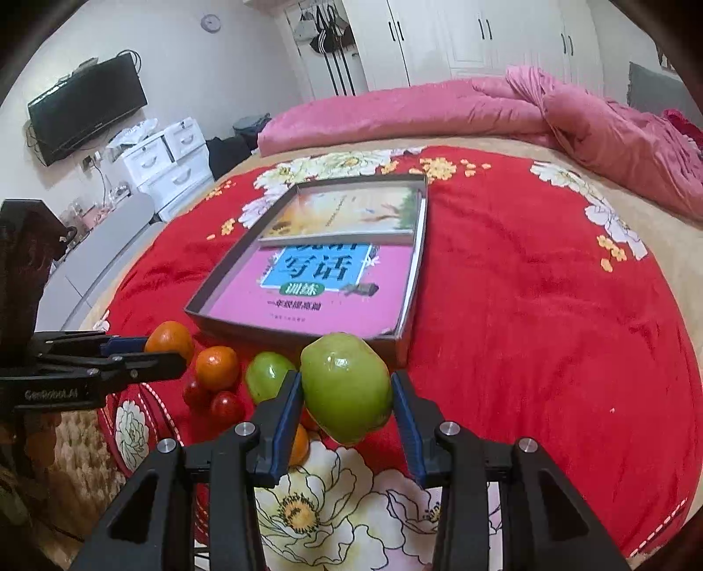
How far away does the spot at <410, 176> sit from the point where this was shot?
I'd say 14.4 inches.
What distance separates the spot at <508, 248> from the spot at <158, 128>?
About 66.9 inches.
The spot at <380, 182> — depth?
Its depth is about 15.1 inches.
